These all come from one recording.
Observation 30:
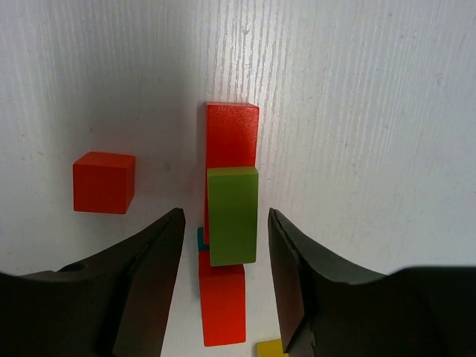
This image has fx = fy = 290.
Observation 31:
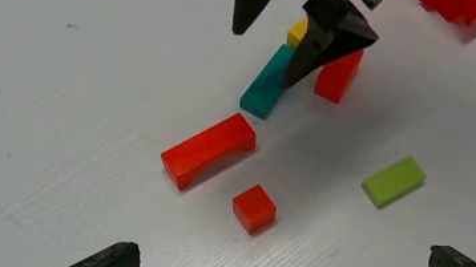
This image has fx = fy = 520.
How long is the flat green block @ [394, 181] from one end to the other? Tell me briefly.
The span of the flat green block @ [394, 181] along its longest direction is 5.4 centimeters.
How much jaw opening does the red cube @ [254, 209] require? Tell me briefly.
The breadth of the red cube @ [254, 209] is about 2.9 centimeters.
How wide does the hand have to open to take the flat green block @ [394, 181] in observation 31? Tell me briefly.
The width of the flat green block @ [394, 181] in observation 31 is 2.8 centimeters.
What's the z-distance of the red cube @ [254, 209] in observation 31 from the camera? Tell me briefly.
Looking through the camera, the red cube @ [254, 209] in observation 31 is about 40.2 centimeters away.
